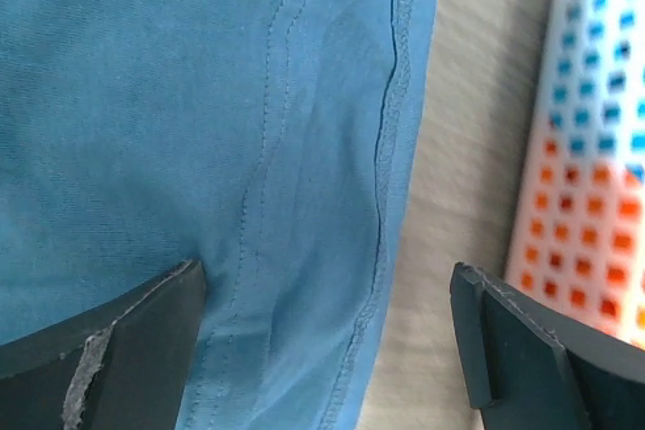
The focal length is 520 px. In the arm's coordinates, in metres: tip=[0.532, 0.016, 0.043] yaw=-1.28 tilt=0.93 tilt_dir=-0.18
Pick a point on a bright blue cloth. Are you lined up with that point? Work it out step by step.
Bright blue cloth: at (154, 87)
Spot straight below the gripper: (292, 269)
Offset right in the image ≈ -0.042 m
Offset up in the image ≈ 0.053 m
Image right, in the arm's axes = (cos(yaw), sin(yaw)) = (cos(-1.28), sin(-1.28)) = (0.287, -0.958)
Image up, in the arm's axes = (-sin(yaw), cos(yaw)) = (0.958, 0.287)
Move = offset right · image right + offset up · image up = -0.042 · (0.287, -0.958) + 0.053 · (0.958, 0.287) = (0.039, 0.055) m
Goal = tip + move = (0.532, 0.016) + (0.039, 0.055) = (0.571, 0.071) m
Distance to move = √(0.039² + 0.055²) = 0.067 m
Lined up (within 0.02 m)? 0.067 ≥ 0.02, so no
